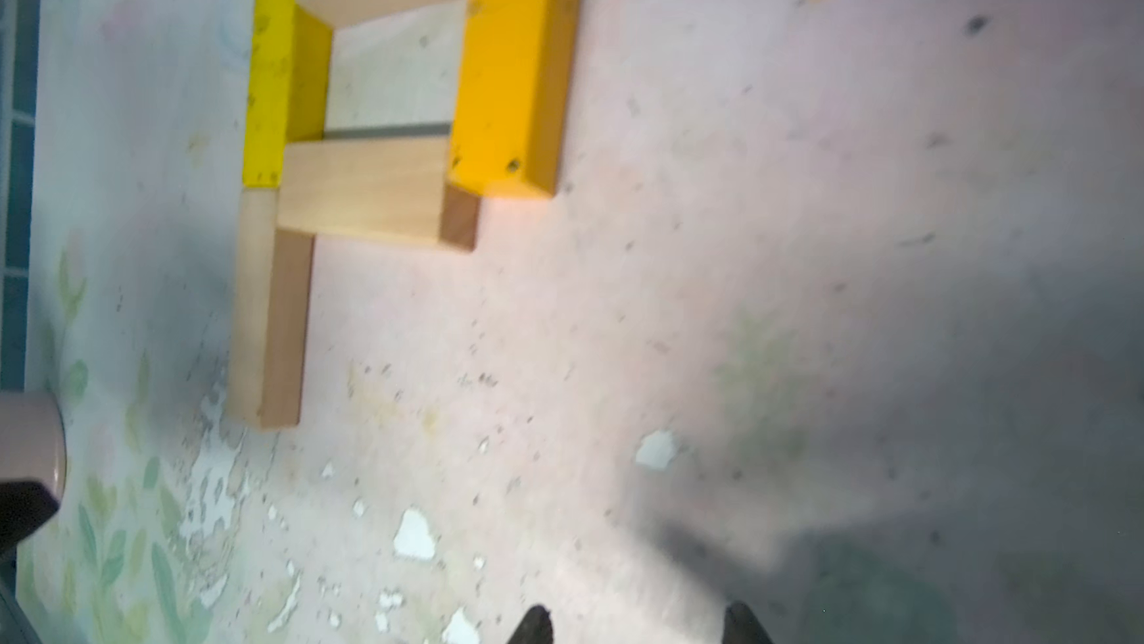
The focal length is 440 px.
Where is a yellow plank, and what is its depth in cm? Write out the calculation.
Position in the image: (288, 72)
Opposite edges: (250, 72), (327, 77)
Span in pixels = sqrt((327 - 250)^2 + (77 - 72)^2) = 77 px
True span: about 3.2 cm
Distance = focal length * true span / span in pixels = 440 * 3.2 / 77 = 18.3 cm
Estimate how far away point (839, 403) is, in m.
0.098
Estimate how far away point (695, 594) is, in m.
0.113
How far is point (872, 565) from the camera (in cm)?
9.6
